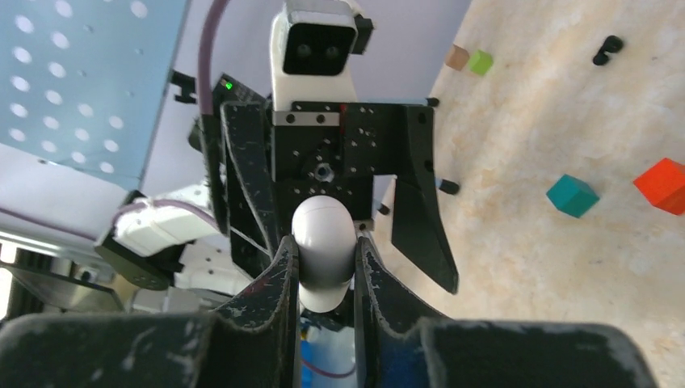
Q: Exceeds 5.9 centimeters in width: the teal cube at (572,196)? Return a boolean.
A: False
